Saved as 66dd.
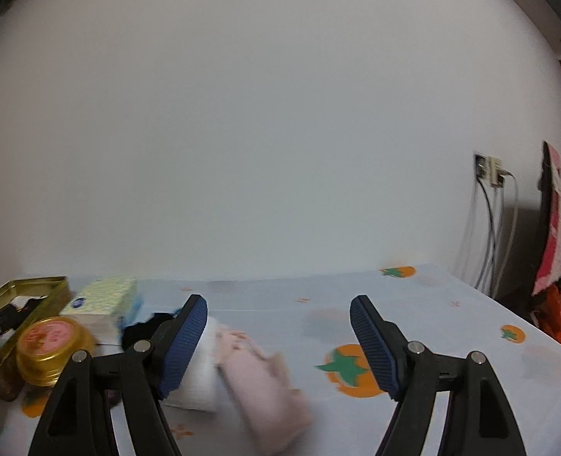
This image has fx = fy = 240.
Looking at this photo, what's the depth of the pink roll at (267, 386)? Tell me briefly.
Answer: That's 6 inches.
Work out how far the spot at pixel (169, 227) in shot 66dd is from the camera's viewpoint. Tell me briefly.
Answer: The spot at pixel (169, 227) in shot 66dd sits about 16 inches away.
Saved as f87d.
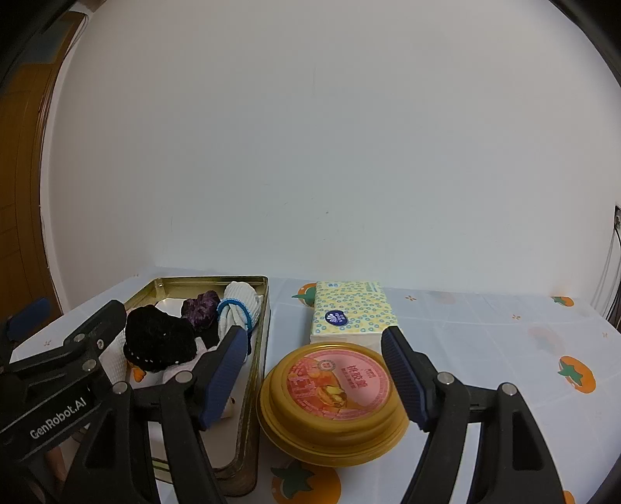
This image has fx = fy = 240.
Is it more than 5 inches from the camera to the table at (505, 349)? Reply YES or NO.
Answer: YES
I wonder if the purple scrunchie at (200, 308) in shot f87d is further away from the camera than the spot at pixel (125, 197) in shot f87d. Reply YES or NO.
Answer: NO
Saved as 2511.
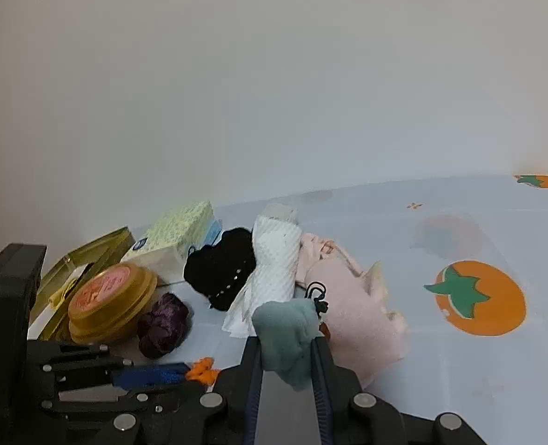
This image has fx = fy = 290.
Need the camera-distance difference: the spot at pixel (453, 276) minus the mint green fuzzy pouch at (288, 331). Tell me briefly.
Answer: 3 inches farther.
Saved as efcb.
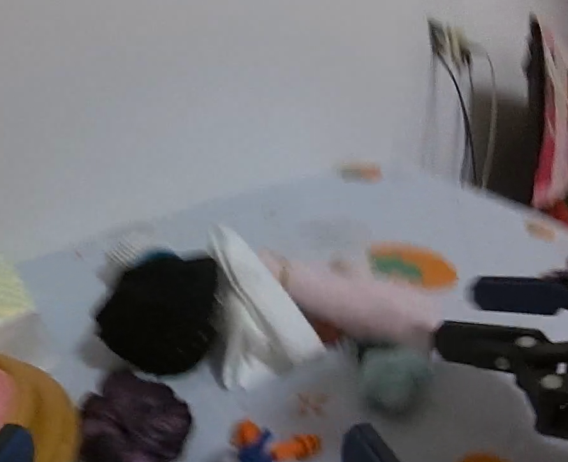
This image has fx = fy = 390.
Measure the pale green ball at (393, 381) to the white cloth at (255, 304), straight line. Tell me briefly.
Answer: Around 3 inches.
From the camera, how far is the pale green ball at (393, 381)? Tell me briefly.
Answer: 7 inches.
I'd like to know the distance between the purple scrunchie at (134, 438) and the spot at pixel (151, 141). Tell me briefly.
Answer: Estimated: 14 inches.
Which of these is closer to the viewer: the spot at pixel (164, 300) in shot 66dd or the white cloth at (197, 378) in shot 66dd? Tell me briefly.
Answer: The white cloth at (197, 378) in shot 66dd is in front.
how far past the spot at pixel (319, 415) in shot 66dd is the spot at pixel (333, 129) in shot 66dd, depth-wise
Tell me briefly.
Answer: The spot at pixel (333, 129) in shot 66dd sits 10 inches further back.
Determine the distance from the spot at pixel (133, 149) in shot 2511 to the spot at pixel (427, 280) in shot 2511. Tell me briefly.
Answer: Roughly 21 inches.
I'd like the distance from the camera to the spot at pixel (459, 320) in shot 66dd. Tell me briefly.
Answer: It's 10 inches away.
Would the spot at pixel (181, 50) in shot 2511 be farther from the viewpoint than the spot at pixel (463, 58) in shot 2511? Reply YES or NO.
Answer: YES
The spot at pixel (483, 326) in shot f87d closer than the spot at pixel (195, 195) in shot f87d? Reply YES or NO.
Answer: YES
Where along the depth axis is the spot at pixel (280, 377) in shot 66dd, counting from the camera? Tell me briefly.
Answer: I'd say 7 inches.
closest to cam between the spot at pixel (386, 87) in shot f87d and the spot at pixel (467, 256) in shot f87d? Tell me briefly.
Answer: The spot at pixel (386, 87) in shot f87d is nearer.
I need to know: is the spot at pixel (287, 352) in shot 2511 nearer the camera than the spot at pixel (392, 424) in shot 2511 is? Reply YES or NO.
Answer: NO
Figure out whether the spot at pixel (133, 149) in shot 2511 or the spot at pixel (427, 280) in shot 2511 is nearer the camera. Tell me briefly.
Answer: Closer: the spot at pixel (427, 280) in shot 2511
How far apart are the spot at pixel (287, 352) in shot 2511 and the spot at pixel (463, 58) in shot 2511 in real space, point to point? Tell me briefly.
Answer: 17 inches
